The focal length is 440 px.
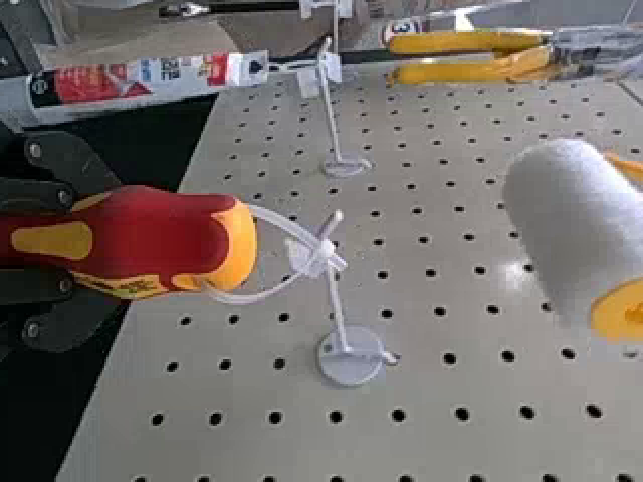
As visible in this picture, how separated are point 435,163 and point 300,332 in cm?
18.3

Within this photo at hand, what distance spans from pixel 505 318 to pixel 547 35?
0.604 ft

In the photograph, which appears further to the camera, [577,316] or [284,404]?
[284,404]

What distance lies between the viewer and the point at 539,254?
151 mm

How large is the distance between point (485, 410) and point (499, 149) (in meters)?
0.223

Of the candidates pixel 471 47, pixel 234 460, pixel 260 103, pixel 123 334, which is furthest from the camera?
pixel 260 103

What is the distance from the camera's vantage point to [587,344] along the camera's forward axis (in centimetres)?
22.1

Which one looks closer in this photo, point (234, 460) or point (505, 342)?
point (234, 460)

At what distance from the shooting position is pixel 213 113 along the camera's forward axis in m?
0.446

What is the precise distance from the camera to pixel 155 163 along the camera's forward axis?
1.387 ft

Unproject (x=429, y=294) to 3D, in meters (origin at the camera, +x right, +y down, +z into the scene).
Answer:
(0.061, 0.030, 0.252)

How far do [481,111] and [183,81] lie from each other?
10.39 inches

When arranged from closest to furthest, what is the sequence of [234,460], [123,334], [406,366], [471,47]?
1. [234,460]
2. [406,366]
3. [123,334]
4. [471,47]

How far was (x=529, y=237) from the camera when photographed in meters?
0.160

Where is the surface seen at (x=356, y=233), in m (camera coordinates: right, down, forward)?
(0.023, -0.005, 0.294)

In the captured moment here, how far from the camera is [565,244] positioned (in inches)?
5.47

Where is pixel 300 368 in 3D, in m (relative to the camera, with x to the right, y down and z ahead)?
(-0.011, 0.065, 0.224)

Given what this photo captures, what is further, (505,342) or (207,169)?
(207,169)

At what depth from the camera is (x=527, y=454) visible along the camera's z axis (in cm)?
18.6

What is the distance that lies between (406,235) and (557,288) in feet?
0.498

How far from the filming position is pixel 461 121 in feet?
1.279

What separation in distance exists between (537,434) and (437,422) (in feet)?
0.140

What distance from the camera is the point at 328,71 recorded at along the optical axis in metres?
0.293
